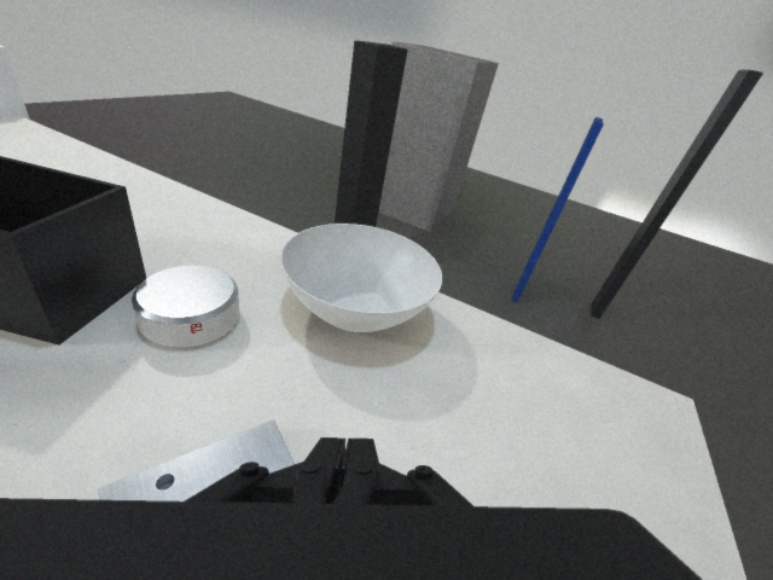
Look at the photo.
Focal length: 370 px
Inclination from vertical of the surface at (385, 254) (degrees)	33
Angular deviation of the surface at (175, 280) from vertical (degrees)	90
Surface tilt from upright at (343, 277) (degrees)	45
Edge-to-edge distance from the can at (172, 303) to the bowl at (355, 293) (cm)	5
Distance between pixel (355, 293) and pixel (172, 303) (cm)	18
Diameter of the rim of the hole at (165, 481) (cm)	1
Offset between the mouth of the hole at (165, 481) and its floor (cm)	1
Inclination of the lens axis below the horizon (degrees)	35
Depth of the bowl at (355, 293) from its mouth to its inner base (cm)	6
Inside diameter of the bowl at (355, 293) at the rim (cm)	16
